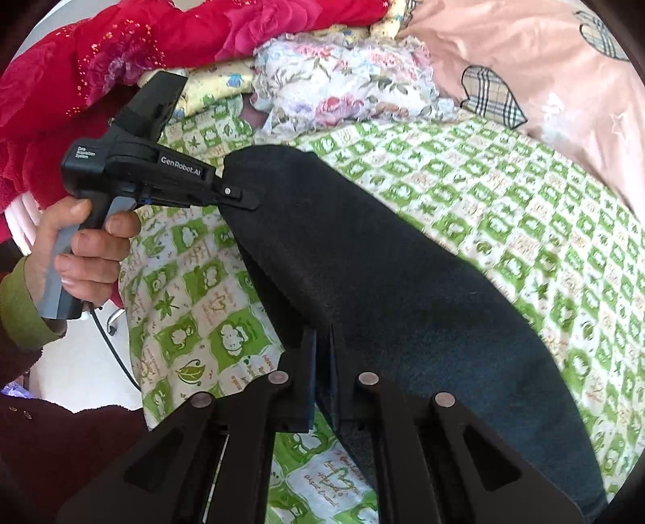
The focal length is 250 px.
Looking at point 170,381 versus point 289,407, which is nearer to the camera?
point 289,407

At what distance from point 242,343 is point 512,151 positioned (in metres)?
0.50

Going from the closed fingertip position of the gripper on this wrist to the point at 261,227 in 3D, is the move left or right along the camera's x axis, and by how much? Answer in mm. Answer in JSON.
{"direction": "left", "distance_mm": 50}

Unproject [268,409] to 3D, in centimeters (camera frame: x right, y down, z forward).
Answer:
(-1.5, 4.1, 6.1)

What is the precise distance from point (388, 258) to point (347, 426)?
0.14 m

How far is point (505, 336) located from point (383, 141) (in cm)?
35.9

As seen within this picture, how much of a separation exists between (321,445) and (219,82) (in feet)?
1.76

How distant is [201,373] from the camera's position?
157 millimetres

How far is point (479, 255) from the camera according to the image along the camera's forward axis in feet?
0.70

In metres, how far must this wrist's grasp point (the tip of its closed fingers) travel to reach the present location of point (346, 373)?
0.05

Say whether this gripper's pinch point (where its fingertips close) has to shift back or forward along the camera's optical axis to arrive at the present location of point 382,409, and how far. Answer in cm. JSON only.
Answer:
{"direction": "back", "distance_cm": 6.9}

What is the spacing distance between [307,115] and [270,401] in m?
0.46

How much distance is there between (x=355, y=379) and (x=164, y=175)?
0.15 m

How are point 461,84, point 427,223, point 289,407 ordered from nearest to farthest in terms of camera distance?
point 289,407, point 427,223, point 461,84

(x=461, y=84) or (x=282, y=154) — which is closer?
(x=282, y=154)

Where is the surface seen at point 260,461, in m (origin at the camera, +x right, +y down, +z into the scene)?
(-0.013, 0.044, 0.042)

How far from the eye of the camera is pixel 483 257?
21.2cm

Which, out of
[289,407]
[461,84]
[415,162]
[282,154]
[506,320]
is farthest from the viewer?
[461,84]

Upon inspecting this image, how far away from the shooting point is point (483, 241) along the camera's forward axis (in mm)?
225

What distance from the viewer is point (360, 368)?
0.08 metres

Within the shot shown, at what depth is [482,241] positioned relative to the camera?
0.23 metres

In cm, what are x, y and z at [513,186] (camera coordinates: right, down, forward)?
(28.4, -11.7, 26.8)

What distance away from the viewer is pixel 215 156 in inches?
15.18

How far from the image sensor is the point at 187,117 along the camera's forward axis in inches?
15.54

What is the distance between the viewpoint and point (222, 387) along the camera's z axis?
147 mm

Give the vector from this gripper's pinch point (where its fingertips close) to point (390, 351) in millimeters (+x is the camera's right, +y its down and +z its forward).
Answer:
(38, 11, 0)
